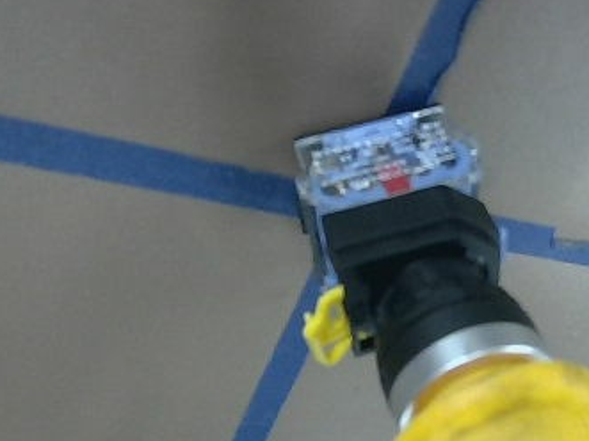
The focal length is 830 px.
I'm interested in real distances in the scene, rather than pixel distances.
1. From pixel (104, 290), how far is pixel (463, 139)? Round it.
3 in
2. what depth is pixel (545, 425) at
1. 3 in
2. 2 in
3. 8 in
4. 5 in
4
3. How far apart are pixel (545, 425) and pixel (356, 427) in real space, point to point?
1. 5 in
2. 12 in
3. 3 in
4. 8 in
1
4. Say the depth of pixel (2, 184).
1. 7 in
2. 17 in
3. 11 in
4. 27 in
1
5. Pixel (463, 139) is how far from the camera?
1. 7 in
2. 14 in
1
6. Depth reading at pixel (219, 160)?
1. 4 in
2. 13 in
3. 7 in
3
7. Compute the depth of pixel (356, 427) in camera coordinates.
1. 18 in
2. 35 in
3. 5 in
4. 10 in
4
